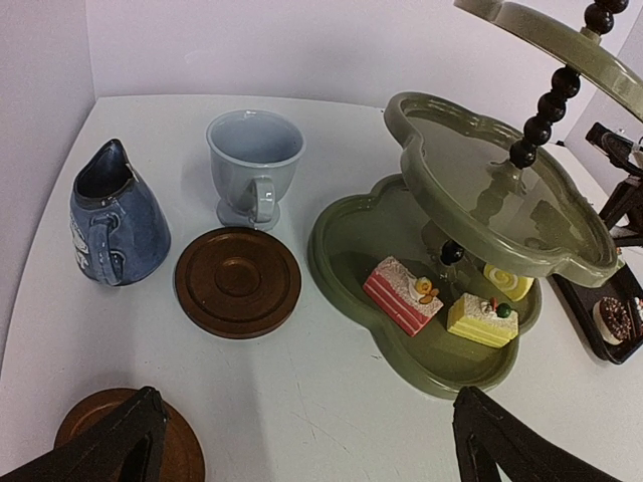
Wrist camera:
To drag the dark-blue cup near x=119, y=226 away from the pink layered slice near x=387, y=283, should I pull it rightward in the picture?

No.

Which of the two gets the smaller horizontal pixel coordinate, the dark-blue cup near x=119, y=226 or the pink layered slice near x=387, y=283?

The dark-blue cup.

